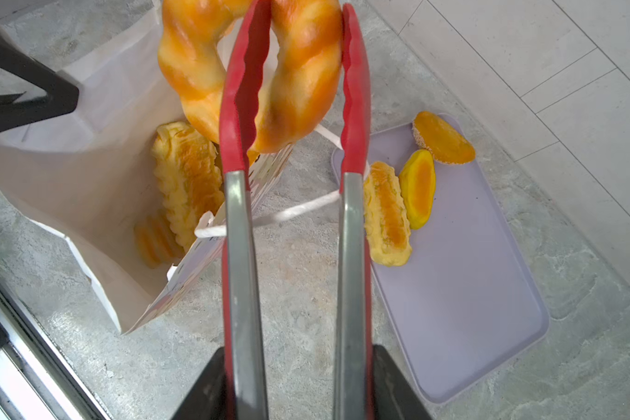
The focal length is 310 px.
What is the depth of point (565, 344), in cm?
51.6
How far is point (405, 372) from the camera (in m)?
0.440
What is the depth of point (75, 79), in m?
0.200
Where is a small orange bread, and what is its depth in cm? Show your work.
Location: (436, 136)
Edges: (414, 118), (465, 162)
Apparent size = √((465 − 414)² + (162 − 118)²) = 67 px
Actual size ≈ 10.6 cm
Depth = focal length × actual size / apparent size = 310 × 10.6 / 67 = 49.0 cm
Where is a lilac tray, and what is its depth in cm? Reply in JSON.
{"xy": [464, 304], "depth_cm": 48.8}
